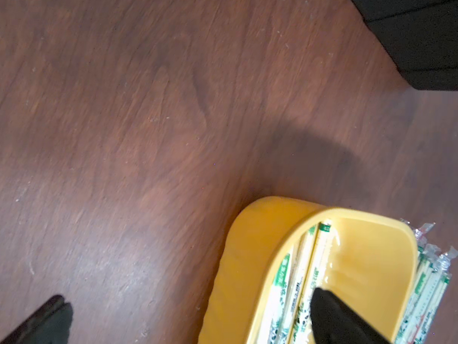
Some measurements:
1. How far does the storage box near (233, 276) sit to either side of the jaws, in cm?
It's 2.7 centimetres right.
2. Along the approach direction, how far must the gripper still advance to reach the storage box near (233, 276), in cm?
About 6.0 centimetres along the axis.
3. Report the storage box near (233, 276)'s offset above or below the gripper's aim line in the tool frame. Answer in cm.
The gripper should go 6.4 centimetres down.
